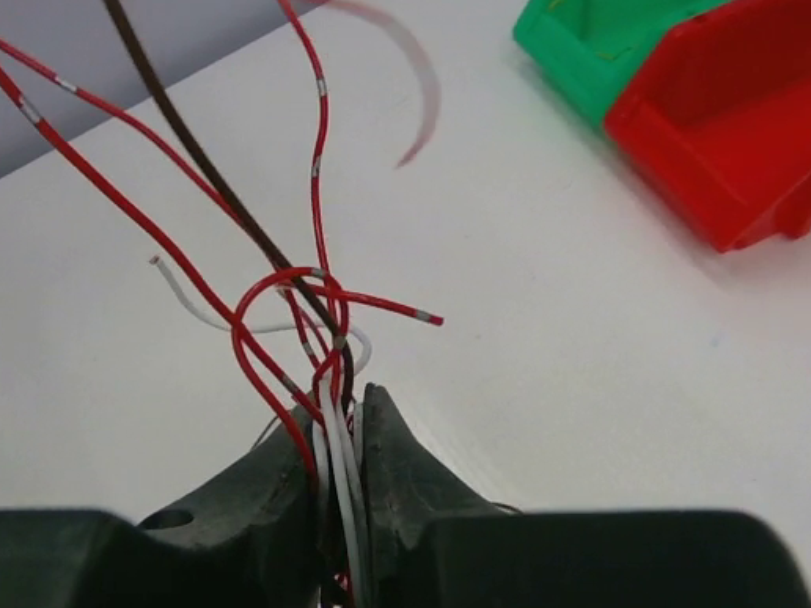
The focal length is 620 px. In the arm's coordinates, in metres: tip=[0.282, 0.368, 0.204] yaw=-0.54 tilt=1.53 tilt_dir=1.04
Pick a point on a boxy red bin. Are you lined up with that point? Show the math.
Boxy red bin: pixel (741, 120)
Where the gripper would land, going straight down: (435, 591)
Offset right in the picture ~ 0.222 m
Offset up in the picture ~ 0.270 m
Picture right, in the arm's axes = (cos(yaw), sin(yaw)) = (cos(-0.54), sin(-0.54)) = (0.858, -0.514)
Picture up, in the arm's axes = (-sin(yaw), cos(yaw)) = (0.514, 0.858)
Move = offset right * picture right + offset up * picture up = 0.222 * (0.858, -0.514) + 0.270 * (0.514, 0.858) = (0.329, 0.118) m
Goal = tip + move = (0.282, 0.368) + (0.329, 0.118) = (0.611, 0.486) m
Distance to move = sqrt(0.329**2 + 0.118**2) = 0.350 m
Lined up (within 0.02 m)? 0.350 >= 0.02, so no
